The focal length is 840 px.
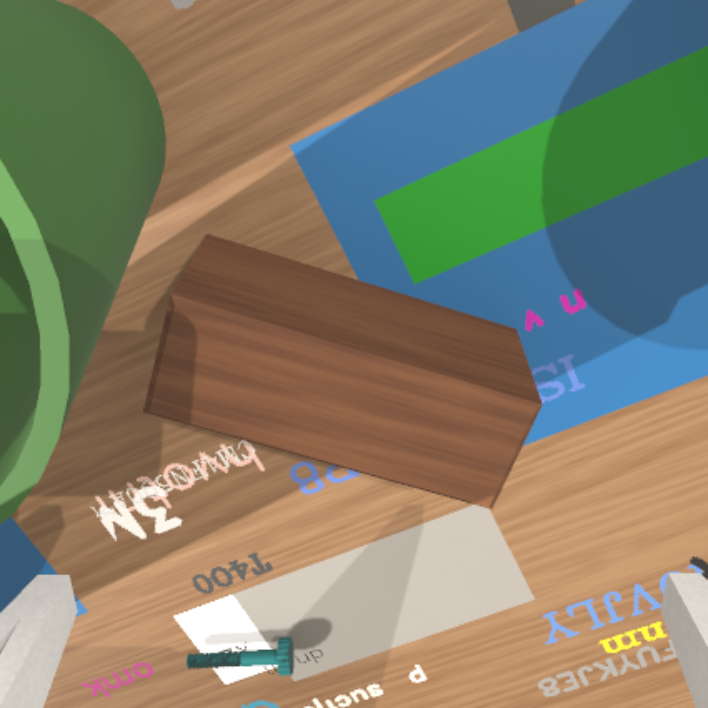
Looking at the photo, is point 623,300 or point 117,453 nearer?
point 623,300

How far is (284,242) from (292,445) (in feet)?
0.15

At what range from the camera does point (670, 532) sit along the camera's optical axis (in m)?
0.21

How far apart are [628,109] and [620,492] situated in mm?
91

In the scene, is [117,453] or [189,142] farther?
[117,453]

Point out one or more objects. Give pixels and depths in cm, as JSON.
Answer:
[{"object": "block", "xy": [344, 373], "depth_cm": 14.9}, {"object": "bolt", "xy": [249, 658], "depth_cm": 22.1}]

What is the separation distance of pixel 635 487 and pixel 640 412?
0.069 ft

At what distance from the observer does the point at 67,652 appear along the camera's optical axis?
0.23 meters

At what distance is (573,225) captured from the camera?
17.3 cm

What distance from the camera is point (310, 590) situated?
218 mm

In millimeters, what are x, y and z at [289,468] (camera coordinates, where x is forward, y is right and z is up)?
(202, -16, -28)

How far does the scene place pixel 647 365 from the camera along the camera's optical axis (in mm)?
186

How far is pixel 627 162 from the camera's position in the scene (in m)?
0.17

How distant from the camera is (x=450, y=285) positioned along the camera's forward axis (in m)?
0.18

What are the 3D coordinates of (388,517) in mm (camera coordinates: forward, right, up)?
(207, 9, -40)

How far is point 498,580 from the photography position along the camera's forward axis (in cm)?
21.5

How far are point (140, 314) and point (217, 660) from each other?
0.321ft
